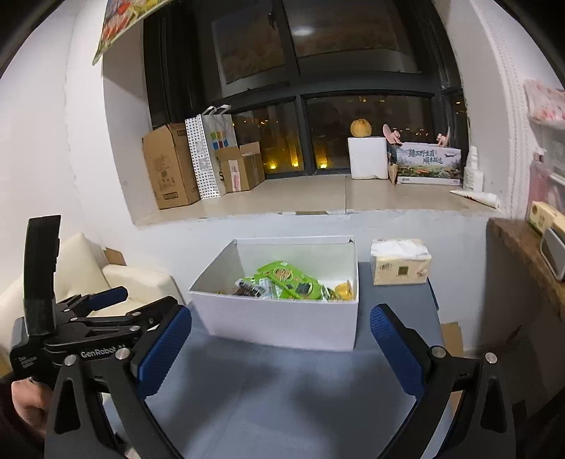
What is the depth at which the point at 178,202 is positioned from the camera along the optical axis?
935 mm

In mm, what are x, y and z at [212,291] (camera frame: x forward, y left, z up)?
(430, 137, -98)

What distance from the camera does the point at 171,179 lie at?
884 mm

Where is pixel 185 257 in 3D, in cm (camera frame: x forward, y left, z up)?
(82.3, 37.5, -5.2)

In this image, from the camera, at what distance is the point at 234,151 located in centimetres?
88.2

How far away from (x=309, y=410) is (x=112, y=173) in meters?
1.100

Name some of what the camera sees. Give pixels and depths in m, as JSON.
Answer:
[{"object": "tissue pack", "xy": [401, 263], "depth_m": 0.412}]

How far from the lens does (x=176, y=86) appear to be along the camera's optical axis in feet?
3.158

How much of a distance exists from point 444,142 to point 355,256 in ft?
2.402

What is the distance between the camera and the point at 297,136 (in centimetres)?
100.5

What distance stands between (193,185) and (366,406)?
100.9 cm

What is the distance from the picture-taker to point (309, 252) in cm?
48.2

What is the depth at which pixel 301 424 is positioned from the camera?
224 millimetres

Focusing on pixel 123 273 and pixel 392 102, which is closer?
pixel 392 102

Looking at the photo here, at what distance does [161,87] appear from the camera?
2.996ft

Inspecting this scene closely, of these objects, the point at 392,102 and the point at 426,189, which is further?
the point at 392,102

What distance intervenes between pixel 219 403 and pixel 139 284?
857 millimetres
